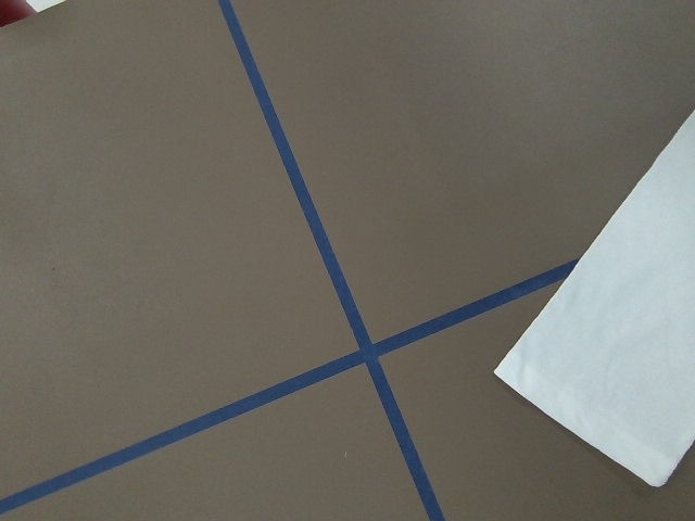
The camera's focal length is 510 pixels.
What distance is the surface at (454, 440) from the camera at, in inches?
14.1 inches
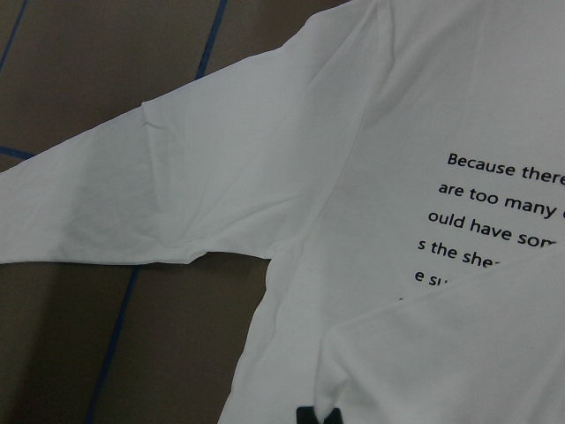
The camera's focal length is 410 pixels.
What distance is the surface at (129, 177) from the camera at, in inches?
17.7 inches
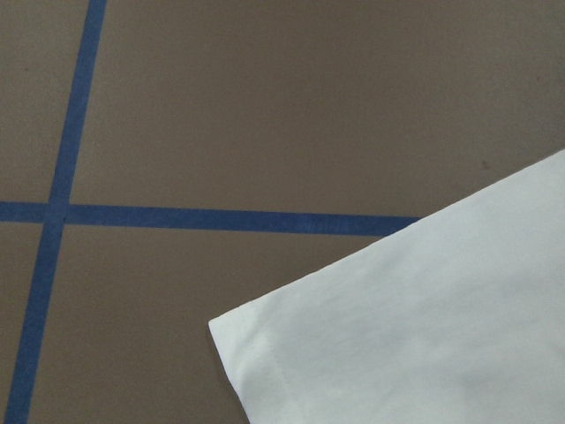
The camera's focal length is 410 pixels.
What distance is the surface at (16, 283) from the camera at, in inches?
7.4 inches
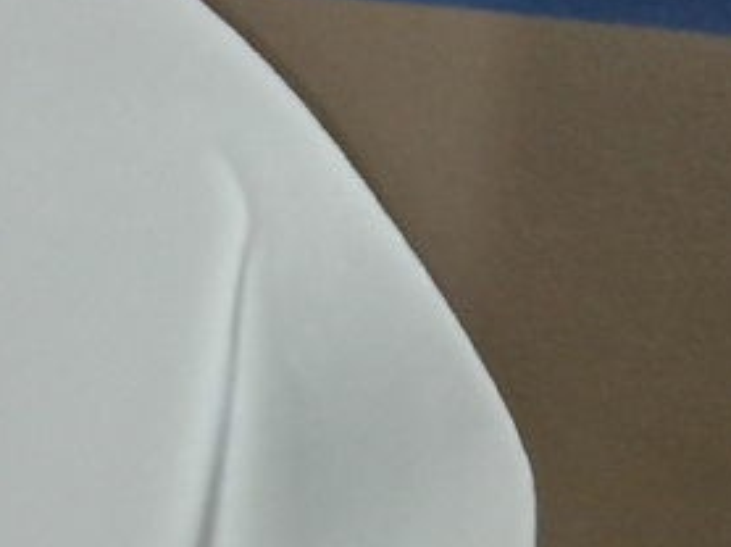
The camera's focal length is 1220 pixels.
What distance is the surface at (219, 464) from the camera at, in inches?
7.3 inches
